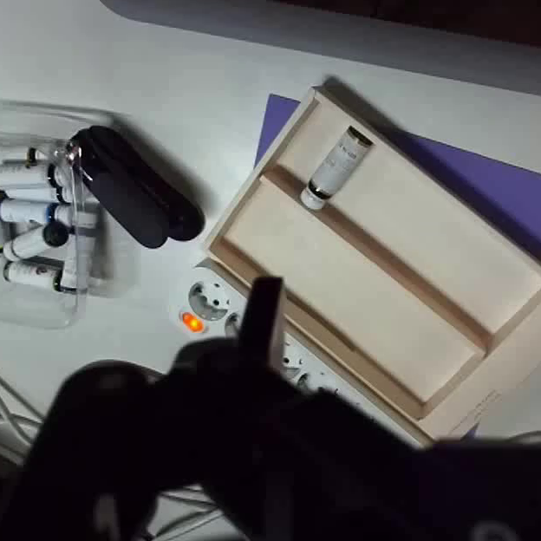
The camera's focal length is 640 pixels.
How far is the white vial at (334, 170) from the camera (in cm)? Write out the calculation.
Physical span ≈ 7.9 cm
Opposite edges: (306, 208), (362, 134)
Apparent span = sqrt((362 - 306)^2 + (208 - 134)^2) = 93 px
Depth = focal length * physical span / apparent span = 640 * 7.9 / 93 = 54.4 cm
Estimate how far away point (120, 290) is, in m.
0.637
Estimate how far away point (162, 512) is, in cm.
70.6
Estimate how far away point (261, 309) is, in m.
0.138
